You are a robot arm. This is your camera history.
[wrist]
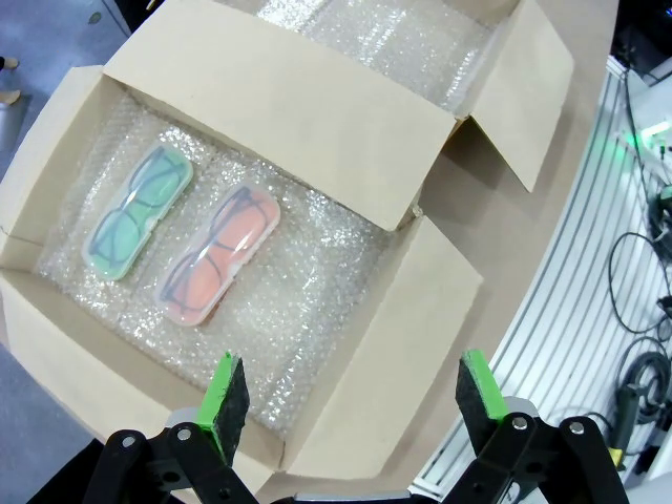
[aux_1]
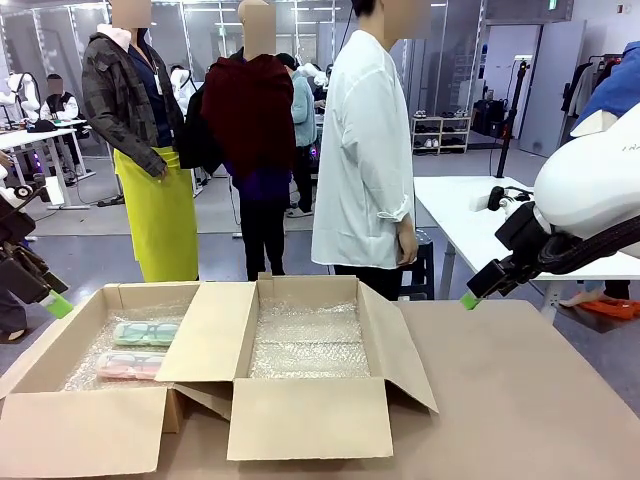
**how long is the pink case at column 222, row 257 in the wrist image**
17.3 centimeters

